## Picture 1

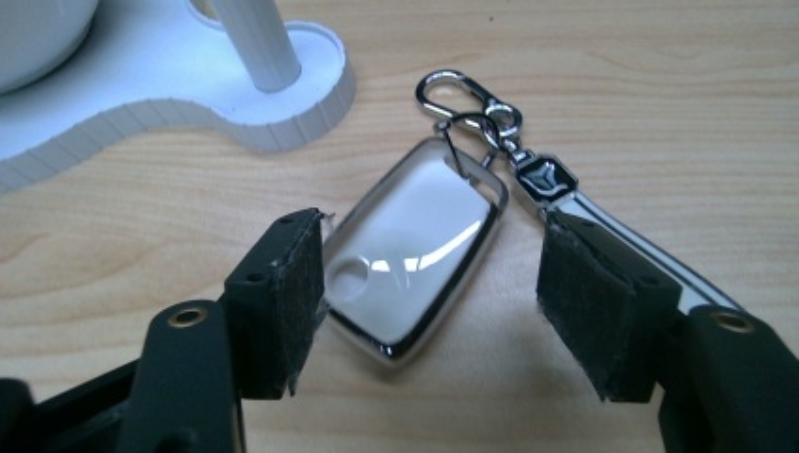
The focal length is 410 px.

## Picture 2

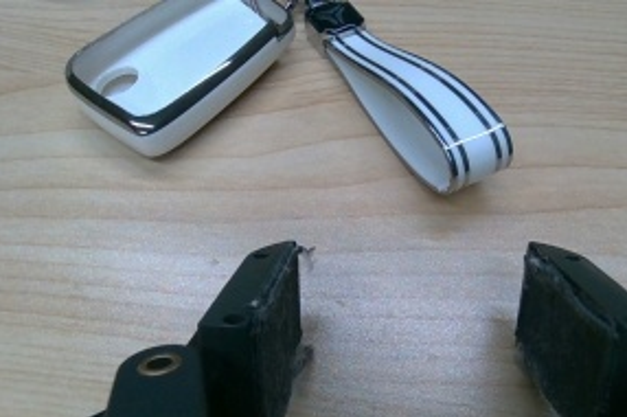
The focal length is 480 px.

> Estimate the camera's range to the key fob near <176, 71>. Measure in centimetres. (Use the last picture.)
The key fob near <176, 71> lies at roughly 13.2 cm from the camera.
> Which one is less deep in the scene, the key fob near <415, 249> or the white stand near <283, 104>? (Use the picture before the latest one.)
Of the key fob near <415, 249> and the white stand near <283, 104>, the camera is closer to the key fob.
